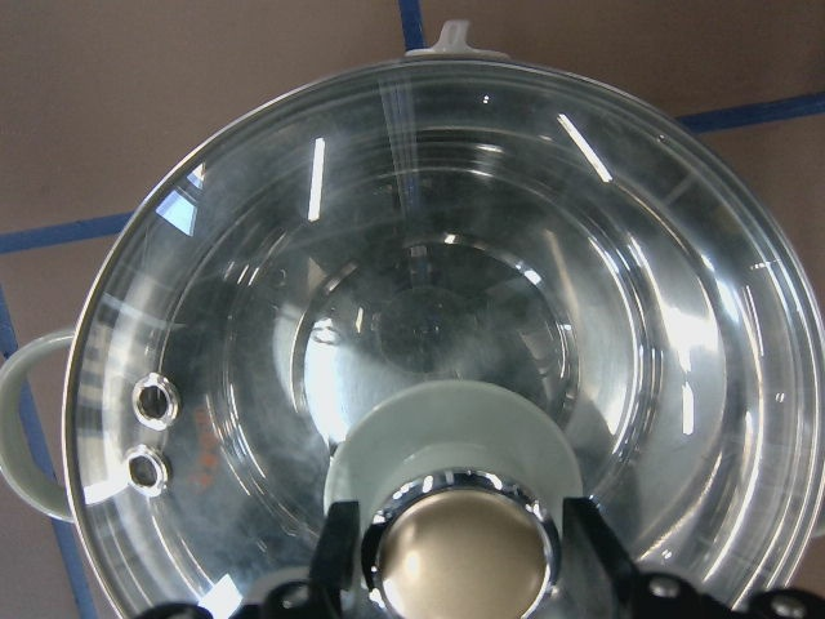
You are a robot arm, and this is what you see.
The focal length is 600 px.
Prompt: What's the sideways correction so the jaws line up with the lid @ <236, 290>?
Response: Left 7.8 centimeters

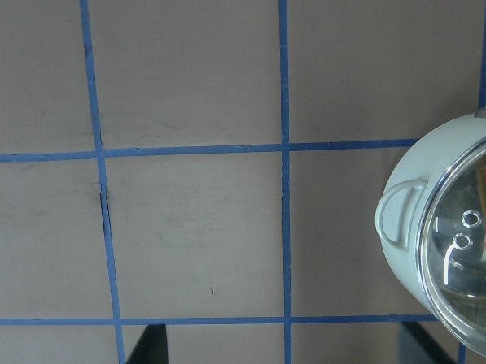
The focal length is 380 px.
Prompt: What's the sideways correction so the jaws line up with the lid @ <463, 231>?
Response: Right 23.6 centimeters

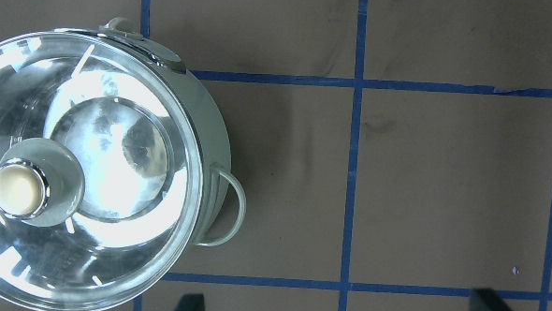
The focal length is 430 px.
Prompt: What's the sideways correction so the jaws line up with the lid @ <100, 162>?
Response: Left 20.4 centimeters

